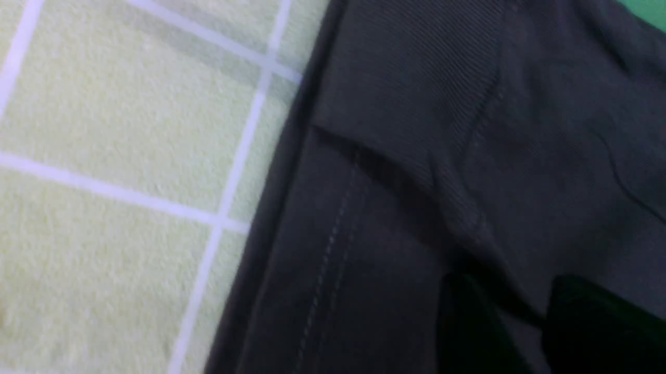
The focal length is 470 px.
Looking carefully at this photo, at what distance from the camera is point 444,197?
0.117m

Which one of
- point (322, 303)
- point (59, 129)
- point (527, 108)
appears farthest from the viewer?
point (527, 108)

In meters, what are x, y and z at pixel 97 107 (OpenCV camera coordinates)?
(-0.047, -0.017, 0.095)

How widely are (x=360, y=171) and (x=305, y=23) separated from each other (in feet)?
0.129

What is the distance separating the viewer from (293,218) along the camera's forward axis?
0.366 ft

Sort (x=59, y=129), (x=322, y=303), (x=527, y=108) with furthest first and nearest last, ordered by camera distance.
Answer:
(x=527, y=108)
(x=322, y=303)
(x=59, y=129)

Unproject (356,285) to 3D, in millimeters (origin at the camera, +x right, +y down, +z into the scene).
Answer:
(6, 24, 119)

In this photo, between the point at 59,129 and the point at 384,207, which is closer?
the point at 59,129

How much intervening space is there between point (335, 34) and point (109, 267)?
7.3 centimetres

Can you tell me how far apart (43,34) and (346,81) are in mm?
61

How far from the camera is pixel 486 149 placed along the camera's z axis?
132 mm

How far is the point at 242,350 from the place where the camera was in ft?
0.357

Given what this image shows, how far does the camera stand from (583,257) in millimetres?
153

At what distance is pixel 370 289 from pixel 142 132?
0.066 m

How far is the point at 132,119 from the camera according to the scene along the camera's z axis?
0.321ft

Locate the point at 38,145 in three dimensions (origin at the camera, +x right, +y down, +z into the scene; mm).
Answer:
(-56, -9, 90)

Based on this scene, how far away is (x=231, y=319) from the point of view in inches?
4.24

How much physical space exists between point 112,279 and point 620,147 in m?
0.160

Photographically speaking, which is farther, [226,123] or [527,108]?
[527,108]

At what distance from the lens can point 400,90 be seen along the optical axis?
0.111 metres

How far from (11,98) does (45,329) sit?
0.145ft

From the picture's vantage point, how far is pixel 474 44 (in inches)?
4.71

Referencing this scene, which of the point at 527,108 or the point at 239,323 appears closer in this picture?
the point at 239,323
